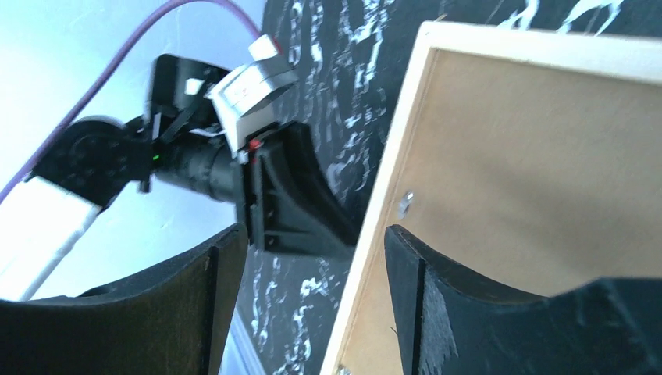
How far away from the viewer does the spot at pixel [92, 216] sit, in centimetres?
roughly 27.1cm
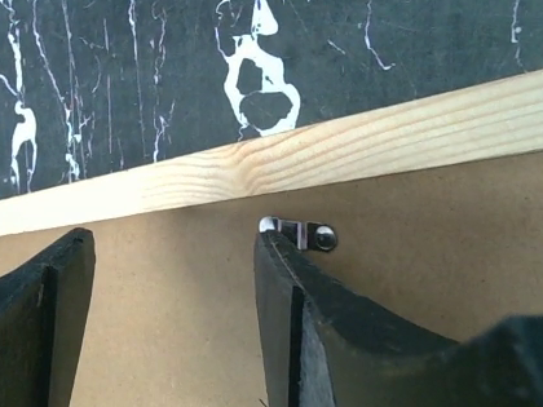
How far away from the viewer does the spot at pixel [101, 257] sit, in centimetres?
roughly 20.1cm
